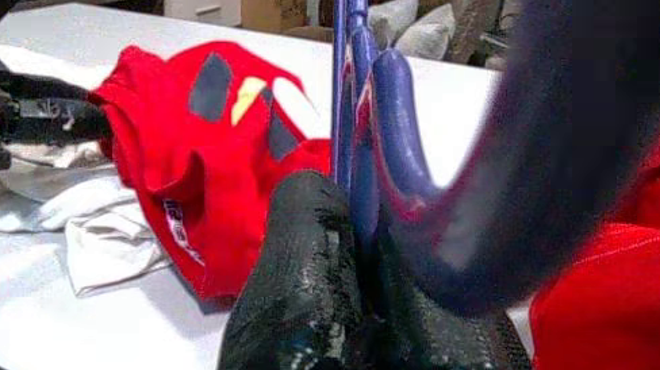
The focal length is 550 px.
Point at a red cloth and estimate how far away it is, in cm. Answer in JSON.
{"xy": [202, 174], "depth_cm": 29.6}
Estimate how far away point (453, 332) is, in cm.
6.0
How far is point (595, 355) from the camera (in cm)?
19.8
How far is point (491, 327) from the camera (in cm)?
6.2
